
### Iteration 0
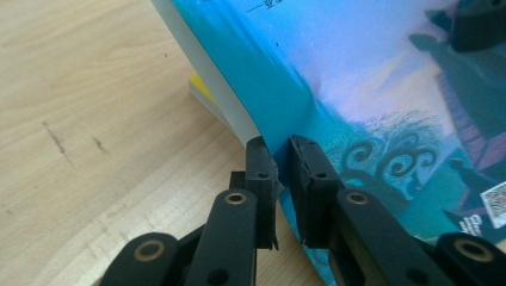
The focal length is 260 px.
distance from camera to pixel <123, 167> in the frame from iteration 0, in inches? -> about 7.1 in
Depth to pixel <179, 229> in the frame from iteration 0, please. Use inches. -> about 6.7 in

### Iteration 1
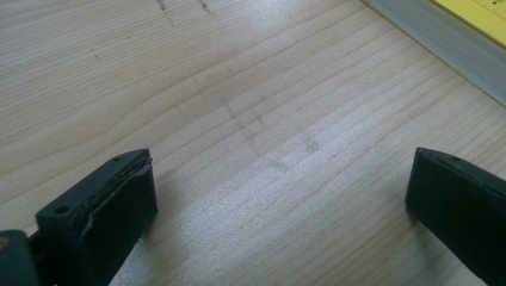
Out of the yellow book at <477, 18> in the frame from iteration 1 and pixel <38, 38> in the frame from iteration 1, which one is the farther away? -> pixel <38, 38> in the frame from iteration 1
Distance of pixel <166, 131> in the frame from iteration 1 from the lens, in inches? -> about 4.5 in
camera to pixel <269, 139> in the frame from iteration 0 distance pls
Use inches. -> about 3.8 in
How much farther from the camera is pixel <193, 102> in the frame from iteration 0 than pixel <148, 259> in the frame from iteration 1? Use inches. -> 4.5 in
